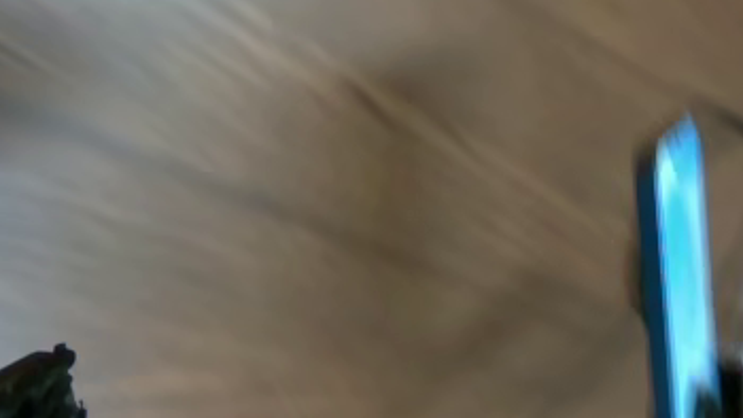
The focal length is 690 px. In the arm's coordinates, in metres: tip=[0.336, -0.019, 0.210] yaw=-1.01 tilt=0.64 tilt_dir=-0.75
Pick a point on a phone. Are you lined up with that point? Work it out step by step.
Phone: at (669, 170)
Going straight down, the gripper lands at: (73, 94)
Offset right in the picture ≈ 0.147 m
Offset up in the picture ≈ -0.013 m
Picture right, in the arm's axes = (cos(yaw), sin(yaw)) = (cos(-1.01), sin(-1.01)) = (0.532, -0.847)
Picture up, in the arm's axes = (-sin(yaw), cos(yaw)) = (0.847, 0.532)
Move = offset right · picture right + offset up · picture up = 0.147 · (0.532, -0.847) + (-0.013) · (0.847, 0.532) = (0.067, -0.131) m
Target = tip + move = (0.336, -0.019) + (0.067, -0.131) = (0.403, -0.150) m
Length of the move = √(0.067² + (-0.131)²) = 0.147 m
Lined up (within 0.02 m)? 0.147 ≥ 0.02, so no
